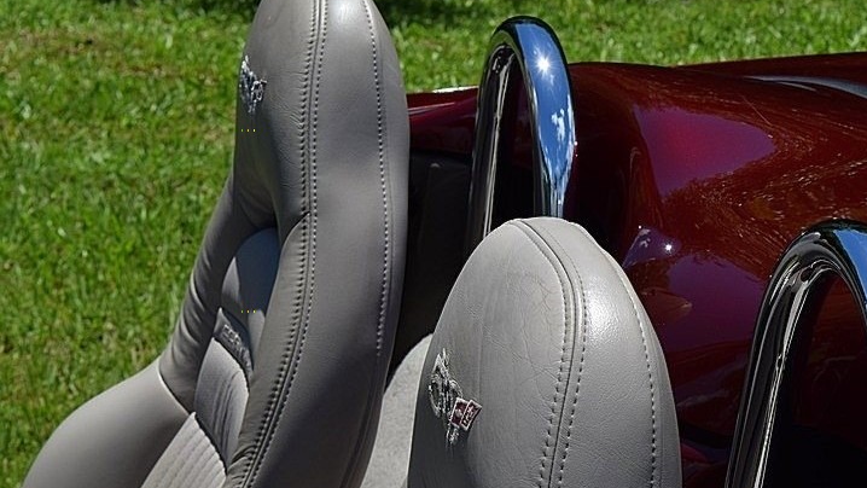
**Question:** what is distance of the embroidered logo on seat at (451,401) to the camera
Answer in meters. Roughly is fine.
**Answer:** approx. 1.8 m

